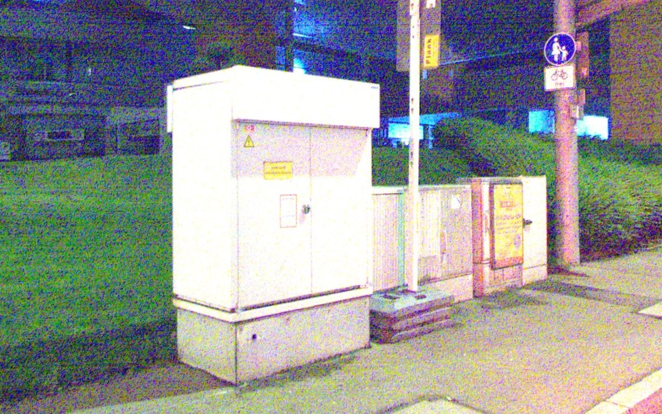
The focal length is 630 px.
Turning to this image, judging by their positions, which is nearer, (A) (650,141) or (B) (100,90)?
(A) (650,141)

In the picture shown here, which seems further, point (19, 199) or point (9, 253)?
point (19, 199)

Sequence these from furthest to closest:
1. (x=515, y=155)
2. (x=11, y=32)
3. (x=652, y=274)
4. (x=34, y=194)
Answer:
(x=11, y=32), (x=515, y=155), (x=34, y=194), (x=652, y=274)

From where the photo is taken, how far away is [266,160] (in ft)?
13.2

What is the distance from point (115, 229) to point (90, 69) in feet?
187

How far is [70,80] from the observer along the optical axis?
47945mm

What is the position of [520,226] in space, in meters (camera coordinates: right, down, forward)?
(2.06, 0.19, 7.05)

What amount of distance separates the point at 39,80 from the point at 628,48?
4044 centimetres

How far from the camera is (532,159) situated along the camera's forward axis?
11.9 metres

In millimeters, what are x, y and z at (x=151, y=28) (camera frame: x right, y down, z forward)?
(-15033, -14310, 51356)

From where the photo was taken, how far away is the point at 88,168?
11.6 meters

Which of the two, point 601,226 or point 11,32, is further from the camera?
point 11,32

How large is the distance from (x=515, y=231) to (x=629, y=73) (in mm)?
22128

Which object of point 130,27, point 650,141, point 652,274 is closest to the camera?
point 652,274

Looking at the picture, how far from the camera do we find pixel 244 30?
145 ft

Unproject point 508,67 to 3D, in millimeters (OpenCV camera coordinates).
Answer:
(12647, -9641, 45237)

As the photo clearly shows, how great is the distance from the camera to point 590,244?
935 centimetres

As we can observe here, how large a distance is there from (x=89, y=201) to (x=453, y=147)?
35.2 ft

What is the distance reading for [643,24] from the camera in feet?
83.4

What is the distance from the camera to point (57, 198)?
8590 mm

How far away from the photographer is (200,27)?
47.9 meters

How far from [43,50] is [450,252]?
48.3 m

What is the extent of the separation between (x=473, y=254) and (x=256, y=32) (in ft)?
134
